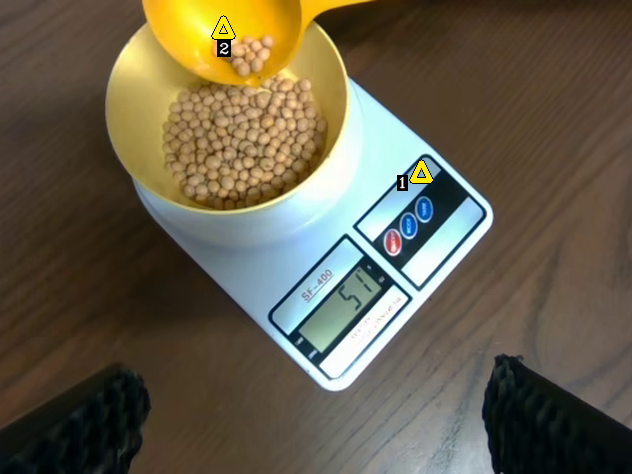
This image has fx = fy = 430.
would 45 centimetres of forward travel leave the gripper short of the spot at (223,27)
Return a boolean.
false
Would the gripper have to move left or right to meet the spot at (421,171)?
right
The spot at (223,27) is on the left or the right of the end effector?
left
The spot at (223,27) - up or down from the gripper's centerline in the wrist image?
up
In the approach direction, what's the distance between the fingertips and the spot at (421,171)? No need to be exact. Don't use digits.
nineteen centimetres
